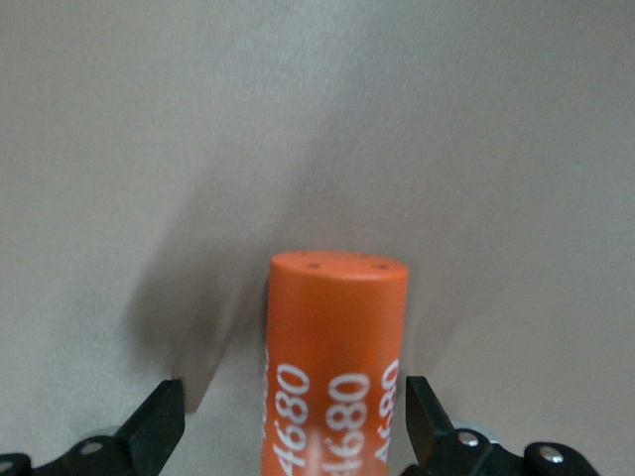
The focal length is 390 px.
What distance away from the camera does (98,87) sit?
13.0 centimetres

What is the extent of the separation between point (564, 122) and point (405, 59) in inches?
2.74

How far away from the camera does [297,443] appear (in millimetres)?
115

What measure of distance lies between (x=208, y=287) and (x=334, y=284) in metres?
0.058

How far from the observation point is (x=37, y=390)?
14.0 centimetres

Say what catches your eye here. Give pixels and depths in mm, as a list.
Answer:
- orange cylinder [335, 362]: 110 mm

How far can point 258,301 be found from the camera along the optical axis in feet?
0.481

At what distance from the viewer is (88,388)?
143 mm

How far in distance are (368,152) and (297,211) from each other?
0.035 m

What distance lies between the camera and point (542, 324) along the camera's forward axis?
0.534ft

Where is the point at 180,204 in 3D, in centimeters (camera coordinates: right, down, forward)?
(-5.1, -1.4, 13.8)

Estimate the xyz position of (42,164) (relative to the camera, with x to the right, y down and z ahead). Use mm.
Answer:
(-96, -27, 131)

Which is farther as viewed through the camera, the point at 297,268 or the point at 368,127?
the point at 368,127

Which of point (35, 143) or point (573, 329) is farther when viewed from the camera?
point (573, 329)

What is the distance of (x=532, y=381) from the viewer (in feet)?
0.544

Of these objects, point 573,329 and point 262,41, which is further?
point 573,329

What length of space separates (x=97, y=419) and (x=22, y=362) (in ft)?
0.112

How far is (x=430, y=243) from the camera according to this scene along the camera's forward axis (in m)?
0.152
